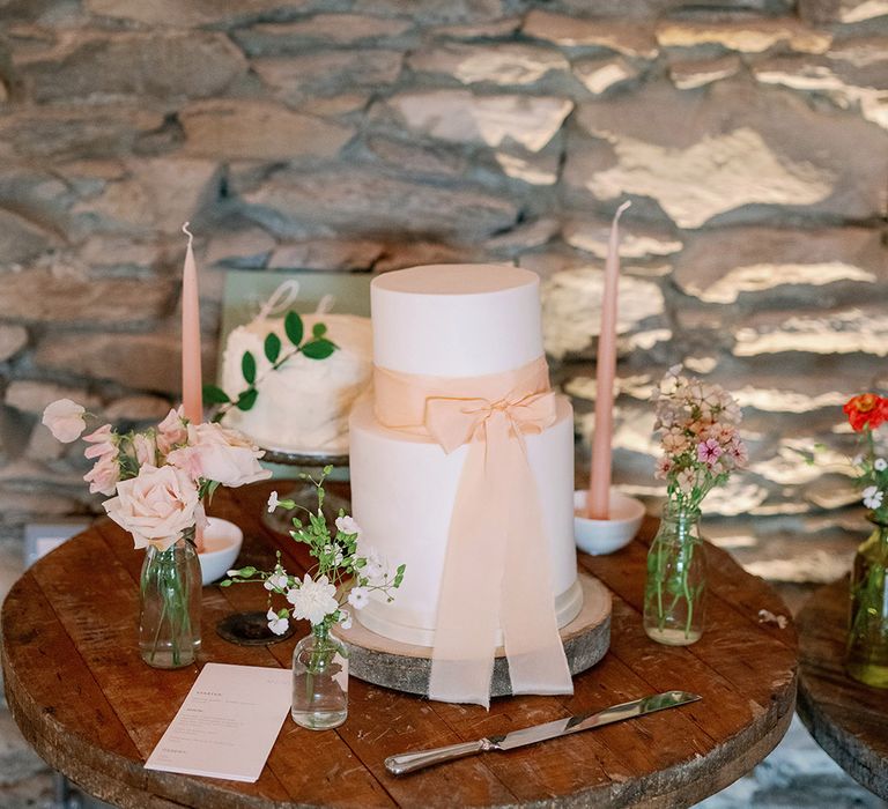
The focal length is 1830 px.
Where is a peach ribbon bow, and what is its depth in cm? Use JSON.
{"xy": [486, 527], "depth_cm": 156.7}
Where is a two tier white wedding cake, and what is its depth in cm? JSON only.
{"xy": [434, 435], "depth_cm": 155.9}
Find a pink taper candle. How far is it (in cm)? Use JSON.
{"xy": [605, 381], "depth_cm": 183.5}
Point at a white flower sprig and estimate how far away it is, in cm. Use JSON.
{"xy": [327, 572], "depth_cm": 159.6}
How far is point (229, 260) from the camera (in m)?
2.12
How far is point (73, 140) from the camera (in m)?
2.06
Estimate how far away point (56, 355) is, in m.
2.12
